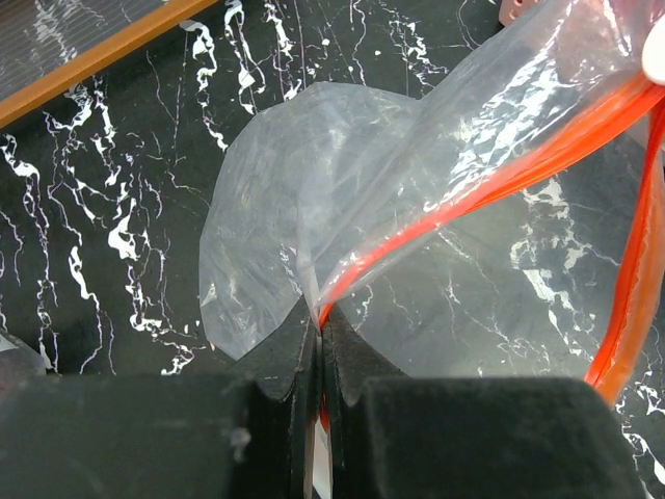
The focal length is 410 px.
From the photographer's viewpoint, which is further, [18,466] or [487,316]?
[487,316]

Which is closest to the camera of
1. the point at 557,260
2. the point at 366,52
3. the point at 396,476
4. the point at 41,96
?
the point at 396,476

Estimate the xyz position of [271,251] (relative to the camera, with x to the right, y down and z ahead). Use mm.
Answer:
(-40, -1, 306)

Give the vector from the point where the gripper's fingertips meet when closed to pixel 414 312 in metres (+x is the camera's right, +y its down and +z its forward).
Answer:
(0.071, 0.028, 0.169)

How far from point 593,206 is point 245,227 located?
10.40 inches

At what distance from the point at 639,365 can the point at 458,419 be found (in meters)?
0.34

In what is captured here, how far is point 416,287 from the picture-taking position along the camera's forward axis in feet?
1.05

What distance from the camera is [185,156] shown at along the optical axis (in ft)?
1.23

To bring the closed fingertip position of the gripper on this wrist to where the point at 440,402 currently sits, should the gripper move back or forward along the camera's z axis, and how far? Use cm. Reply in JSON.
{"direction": "back", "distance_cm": 11.7}

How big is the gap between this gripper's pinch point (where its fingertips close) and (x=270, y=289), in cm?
16.4

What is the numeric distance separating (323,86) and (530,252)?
0.719ft

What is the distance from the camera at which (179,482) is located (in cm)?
2.8

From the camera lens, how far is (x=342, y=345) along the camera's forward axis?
9.5 cm

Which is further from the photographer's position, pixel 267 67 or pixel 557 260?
pixel 267 67

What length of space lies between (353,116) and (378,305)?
0.487 feet

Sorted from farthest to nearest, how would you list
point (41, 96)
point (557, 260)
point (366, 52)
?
point (41, 96), point (366, 52), point (557, 260)

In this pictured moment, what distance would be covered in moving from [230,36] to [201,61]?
0.04 m

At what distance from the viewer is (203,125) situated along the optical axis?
1.231 feet

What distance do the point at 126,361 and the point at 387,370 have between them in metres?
0.34

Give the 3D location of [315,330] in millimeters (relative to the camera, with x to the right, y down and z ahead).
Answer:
(-3, 23, 119)

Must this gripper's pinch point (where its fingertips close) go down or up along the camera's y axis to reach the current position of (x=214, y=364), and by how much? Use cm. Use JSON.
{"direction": "down", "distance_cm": 7.6}

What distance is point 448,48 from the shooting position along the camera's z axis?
1.119ft

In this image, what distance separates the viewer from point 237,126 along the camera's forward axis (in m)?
0.37

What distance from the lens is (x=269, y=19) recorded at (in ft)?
1.24

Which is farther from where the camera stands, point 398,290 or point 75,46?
point 75,46

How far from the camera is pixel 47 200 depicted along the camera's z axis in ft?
1.30

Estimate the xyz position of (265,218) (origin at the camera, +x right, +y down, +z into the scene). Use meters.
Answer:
(-0.045, -0.025, 0.309)
